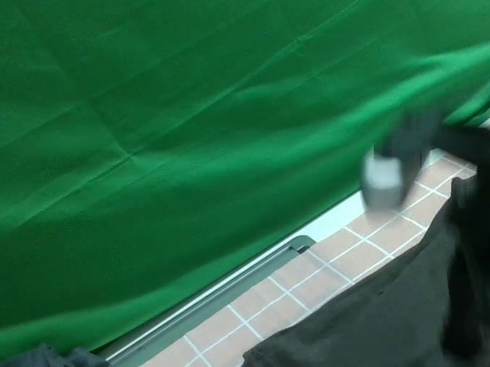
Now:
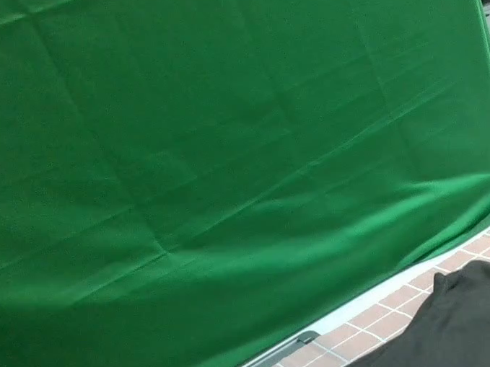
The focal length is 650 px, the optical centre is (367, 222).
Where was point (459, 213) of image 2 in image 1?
[472, 91]
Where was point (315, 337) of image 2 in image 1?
[310, 244]
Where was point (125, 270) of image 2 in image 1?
[81, 180]
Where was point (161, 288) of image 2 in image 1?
[128, 198]
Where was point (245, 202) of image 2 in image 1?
[223, 91]
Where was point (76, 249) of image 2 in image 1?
[17, 159]
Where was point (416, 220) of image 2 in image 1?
[424, 102]
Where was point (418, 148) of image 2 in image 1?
[430, 14]
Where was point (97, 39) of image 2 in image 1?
out of view
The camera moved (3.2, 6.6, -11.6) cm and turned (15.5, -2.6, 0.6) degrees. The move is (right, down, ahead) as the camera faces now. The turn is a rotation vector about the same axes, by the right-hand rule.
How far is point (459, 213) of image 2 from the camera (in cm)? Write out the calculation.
Same point in image 1: (472, 91)
Lens distortion: small
With the camera's turn undone = (472, 91) rotated by (-15.5, 2.6, -0.6) degrees = (500, 267)
Parallax in y = 267 − 213 = 54 px
Pixels from centre = 267 − 222 = 45 px
Depth = (focal length × move down − pixels from centre × move ahead) / parallax = (650 × 6.6 − 45 × (-11.6)) / 54 = (4290 − (-522)) / 54 = 4812 / 54 = 89.1 cm
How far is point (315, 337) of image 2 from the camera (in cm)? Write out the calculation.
Same point in image 1: (310, 244)
Lens distortion: small
With the camera's turn undone = (310, 244) rotated by (-15.5, 2.6, -0.6) degrees = (339, 426)
Parallax in y = 426 − 337 = 89 px
Pixels from centre = 426 − 222 = 204 px
Depth = (focal length × move down − pixels from centre × move ahead) / parallax = (650 × 6.6 − 204 × (-11.6)) / 89 = (4290 − (-2366.4)) / 89 = 6656.4 / 89 = 74.8 cm
